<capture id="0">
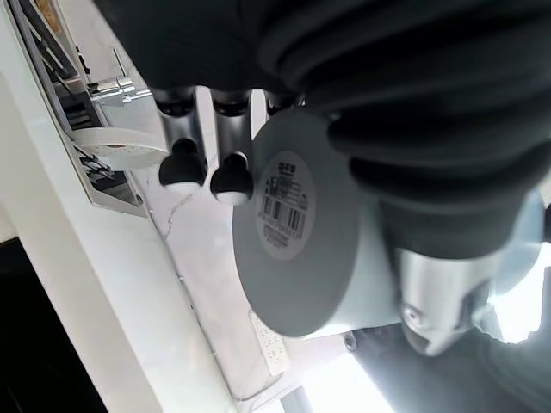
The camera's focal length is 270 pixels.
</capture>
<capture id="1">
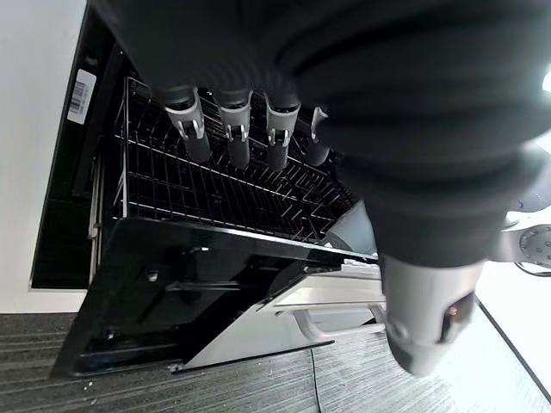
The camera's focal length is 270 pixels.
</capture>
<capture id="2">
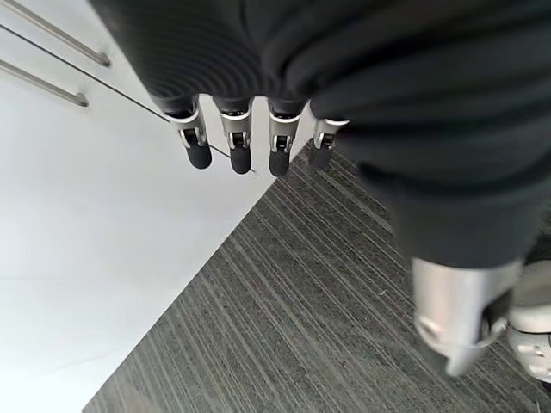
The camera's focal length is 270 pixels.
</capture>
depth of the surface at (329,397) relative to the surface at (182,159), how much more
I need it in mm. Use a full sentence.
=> How much farther the surface at (329,397) is than the surface at (182,159) from the camera: 80 millimetres.
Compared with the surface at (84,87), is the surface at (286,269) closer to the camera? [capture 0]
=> yes
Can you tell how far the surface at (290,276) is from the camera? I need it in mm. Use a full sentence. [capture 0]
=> The distance between the lens and the surface at (290,276) is 105 millimetres.
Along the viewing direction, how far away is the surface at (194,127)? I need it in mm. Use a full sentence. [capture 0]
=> The camera sees the surface at (194,127) at a depth of 117 millimetres.
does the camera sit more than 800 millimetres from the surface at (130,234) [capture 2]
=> no
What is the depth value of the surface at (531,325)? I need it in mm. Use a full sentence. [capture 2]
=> The surface at (531,325) is at a depth of 252 millimetres.
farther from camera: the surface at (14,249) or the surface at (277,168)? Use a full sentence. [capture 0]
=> Comparing the surface at (14,249) with the surface at (277,168), the object at greater depth is the surface at (14,249).
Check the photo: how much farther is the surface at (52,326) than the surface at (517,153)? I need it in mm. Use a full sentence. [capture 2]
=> Seen from the camera, the surface at (52,326) lies further off than the surface at (517,153) by about 591 millimetres.
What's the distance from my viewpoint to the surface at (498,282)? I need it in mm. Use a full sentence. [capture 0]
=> In camera coordinates, the surface at (498,282) has a depth of 94 millimetres.
